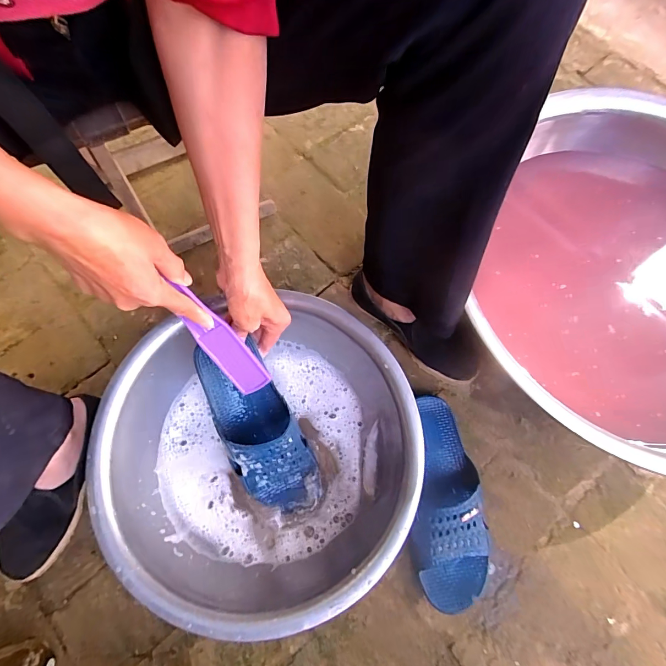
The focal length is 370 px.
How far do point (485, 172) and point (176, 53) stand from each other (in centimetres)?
25.8

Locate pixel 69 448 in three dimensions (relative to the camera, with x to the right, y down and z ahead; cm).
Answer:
(-32.9, 14.4, 46.4)

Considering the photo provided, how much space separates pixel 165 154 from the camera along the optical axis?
69.8 centimetres

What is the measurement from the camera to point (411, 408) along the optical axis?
1.471ft

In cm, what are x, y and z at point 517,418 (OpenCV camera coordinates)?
(27.2, 12.5, 54.9)

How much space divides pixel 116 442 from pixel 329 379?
285 mm

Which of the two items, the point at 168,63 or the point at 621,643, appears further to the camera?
the point at 621,643

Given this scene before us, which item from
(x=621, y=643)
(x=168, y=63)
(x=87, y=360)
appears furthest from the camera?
(x=87, y=360)

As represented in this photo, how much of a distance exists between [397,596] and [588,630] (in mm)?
232

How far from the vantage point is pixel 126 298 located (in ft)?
1.064

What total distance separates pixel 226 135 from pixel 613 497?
63.3cm

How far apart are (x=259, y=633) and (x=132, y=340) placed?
1.425 ft

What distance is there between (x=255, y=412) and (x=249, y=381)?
54mm

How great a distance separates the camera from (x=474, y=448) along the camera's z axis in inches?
21.15

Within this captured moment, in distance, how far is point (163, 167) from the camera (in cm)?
69.0

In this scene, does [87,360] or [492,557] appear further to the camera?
[87,360]

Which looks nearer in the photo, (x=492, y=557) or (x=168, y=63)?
(x=168, y=63)

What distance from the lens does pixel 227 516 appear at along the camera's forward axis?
19.40 inches

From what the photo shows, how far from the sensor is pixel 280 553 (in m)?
0.476

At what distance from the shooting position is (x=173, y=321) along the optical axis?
0.478m

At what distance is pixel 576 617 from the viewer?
460 millimetres

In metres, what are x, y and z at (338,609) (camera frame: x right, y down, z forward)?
(0.006, 0.285, 0.385)

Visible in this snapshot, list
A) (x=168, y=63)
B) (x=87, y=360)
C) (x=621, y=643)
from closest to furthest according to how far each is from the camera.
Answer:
(x=168, y=63) < (x=621, y=643) < (x=87, y=360)
